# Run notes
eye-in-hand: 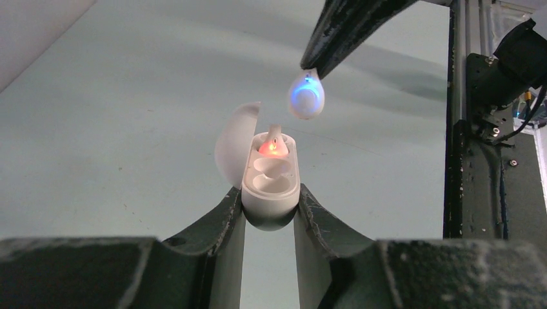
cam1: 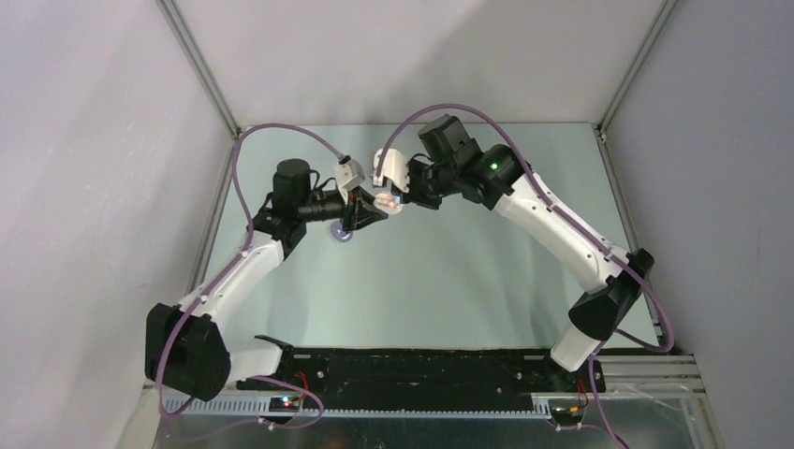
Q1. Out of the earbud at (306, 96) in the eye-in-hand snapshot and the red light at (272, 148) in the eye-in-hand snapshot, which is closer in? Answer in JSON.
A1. {"estimate": "earbud"}

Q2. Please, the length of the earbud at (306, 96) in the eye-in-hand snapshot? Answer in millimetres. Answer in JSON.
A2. {"estimate_mm": 21}

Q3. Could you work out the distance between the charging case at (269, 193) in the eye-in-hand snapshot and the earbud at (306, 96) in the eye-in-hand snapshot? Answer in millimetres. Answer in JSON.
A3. {"estimate_mm": 42}

